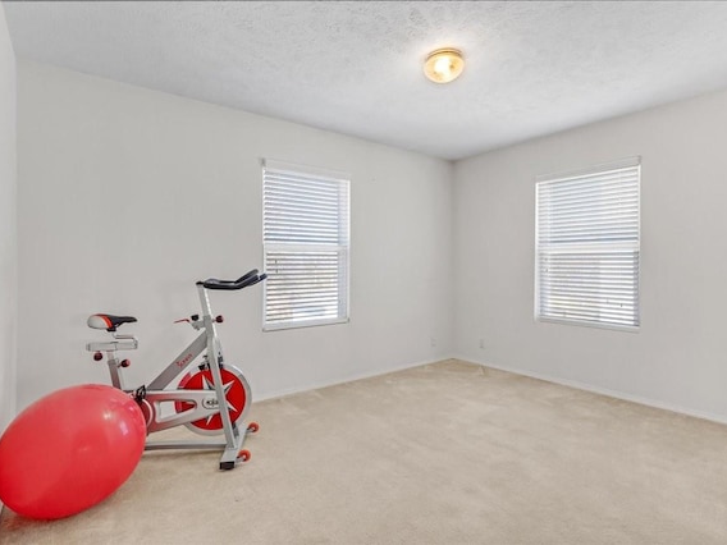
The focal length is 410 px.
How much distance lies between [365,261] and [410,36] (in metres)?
2.38

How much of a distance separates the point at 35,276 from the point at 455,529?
9.56 feet

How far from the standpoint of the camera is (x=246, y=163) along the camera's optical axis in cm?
353

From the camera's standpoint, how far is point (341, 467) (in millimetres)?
2419

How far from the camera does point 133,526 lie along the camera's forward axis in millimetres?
1880

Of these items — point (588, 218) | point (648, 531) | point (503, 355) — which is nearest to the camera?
point (648, 531)

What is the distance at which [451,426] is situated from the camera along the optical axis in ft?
9.90

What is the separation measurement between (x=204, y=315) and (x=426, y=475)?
1.68 metres

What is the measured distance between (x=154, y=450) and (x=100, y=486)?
721 millimetres

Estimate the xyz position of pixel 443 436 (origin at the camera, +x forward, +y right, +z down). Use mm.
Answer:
(2840, 559, 1148)

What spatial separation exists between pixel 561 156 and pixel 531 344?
6.47 ft

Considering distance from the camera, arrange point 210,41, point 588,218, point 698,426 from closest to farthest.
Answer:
1. point 210,41
2. point 698,426
3. point 588,218

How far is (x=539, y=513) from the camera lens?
1.95m

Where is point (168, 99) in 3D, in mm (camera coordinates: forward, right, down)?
(3141, -1498, -1332)

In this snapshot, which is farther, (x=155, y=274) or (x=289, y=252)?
(x=289, y=252)

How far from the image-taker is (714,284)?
3123 mm

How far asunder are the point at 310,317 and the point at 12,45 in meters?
2.83

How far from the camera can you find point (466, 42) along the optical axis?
2.41m

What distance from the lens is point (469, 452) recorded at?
2599mm

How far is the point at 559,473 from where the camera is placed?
2.31m

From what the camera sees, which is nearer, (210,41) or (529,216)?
(210,41)

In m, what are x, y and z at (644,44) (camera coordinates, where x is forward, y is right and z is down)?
(2.43, 1.69, -1.37)
